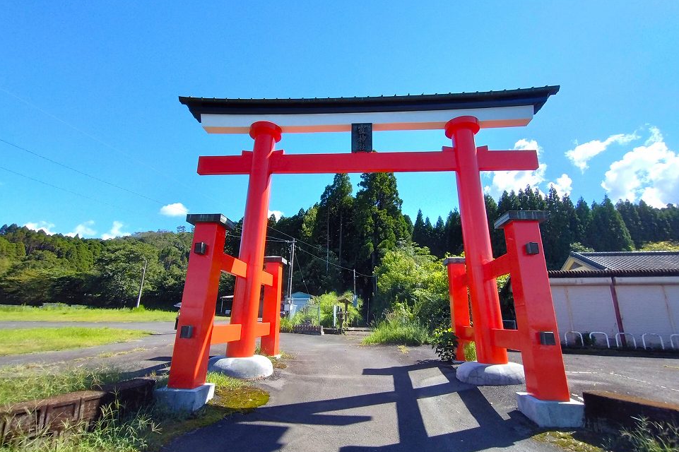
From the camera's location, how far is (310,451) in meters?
3.01

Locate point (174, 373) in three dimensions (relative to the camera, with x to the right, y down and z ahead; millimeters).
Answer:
(-2127, 1899, 4071)

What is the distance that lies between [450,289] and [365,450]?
4.61 m

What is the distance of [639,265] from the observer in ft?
45.8

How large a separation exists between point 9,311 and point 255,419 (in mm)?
42864

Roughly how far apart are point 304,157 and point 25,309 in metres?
42.2

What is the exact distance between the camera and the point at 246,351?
582 centimetres

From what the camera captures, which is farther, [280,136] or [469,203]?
[280,136]

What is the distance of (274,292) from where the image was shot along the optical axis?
7.30 m

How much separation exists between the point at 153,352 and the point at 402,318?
8.28 metres

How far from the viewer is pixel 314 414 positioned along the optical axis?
13.2 feet

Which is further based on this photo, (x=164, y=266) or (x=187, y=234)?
(x=187, y=234)

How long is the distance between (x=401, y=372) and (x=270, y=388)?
102 inches

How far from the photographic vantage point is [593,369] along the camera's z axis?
19.9ft

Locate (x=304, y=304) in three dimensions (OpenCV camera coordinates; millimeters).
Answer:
(-3125, 6858, 27982)

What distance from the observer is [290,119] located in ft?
23.1

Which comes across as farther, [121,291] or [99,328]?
[121,291]

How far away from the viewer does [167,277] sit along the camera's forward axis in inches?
1727

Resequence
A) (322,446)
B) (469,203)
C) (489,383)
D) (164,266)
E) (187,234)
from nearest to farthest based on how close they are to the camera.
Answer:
(322,446)
(489,383)
(469,203)
(164,266)
(187,234)

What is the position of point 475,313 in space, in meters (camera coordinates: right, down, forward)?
(2.35, 1.51, 5.50)

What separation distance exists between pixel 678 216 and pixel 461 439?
6285cm

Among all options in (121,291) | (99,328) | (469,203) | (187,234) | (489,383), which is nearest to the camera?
(489,383)

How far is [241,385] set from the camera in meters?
5.11
